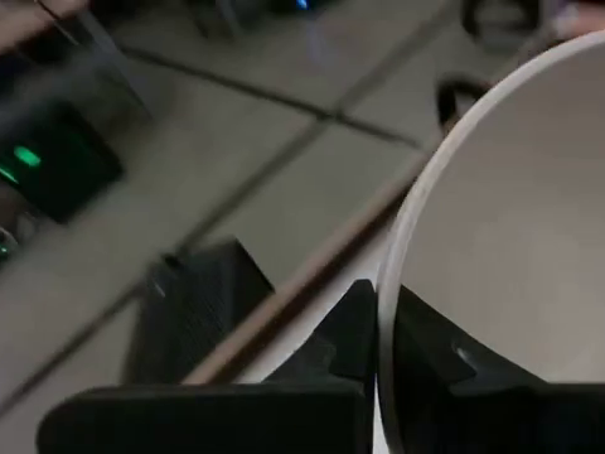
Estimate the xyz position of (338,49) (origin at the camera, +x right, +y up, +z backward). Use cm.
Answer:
(27.2, 132.4, -303.8)

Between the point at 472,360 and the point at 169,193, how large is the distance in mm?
2475

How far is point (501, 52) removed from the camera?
2.29 meters

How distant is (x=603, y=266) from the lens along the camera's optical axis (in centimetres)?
13.3

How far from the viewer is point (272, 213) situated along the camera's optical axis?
2.00m

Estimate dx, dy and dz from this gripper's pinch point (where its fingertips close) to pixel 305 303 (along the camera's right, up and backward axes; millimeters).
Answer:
(-16, -69, -368)

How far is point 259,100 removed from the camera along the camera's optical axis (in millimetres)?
2884

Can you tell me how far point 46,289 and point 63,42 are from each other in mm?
1432

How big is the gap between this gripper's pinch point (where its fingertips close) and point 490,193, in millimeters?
48

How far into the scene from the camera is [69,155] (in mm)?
2341

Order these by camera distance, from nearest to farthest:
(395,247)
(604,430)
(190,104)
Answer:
(604,430)
(395,247)
(190,104)

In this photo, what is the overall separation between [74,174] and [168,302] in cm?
185.8

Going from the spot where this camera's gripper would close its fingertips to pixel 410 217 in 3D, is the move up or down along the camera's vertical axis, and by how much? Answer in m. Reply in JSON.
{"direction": "up", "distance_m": 0.022}

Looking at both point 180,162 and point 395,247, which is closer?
point 395,247

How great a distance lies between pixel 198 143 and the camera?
8.888 ft

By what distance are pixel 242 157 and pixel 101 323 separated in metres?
1.16

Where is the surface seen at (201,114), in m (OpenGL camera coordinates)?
(-0.715, 0.802, -2.980)

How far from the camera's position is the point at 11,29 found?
7.125 ft

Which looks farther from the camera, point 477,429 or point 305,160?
point 305,160

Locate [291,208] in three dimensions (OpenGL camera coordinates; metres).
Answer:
(-0.048, 0.087, -1.978)

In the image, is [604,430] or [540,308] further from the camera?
[540,308]

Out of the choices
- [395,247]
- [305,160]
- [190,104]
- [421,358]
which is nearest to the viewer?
[421,358]

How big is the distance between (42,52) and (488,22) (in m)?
2.70

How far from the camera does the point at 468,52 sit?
241.1cm

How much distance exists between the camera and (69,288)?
6.737 feet

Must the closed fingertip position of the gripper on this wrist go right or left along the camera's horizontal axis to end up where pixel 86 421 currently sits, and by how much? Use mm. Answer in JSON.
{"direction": "left", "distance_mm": 39}

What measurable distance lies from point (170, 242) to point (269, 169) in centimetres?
63.3
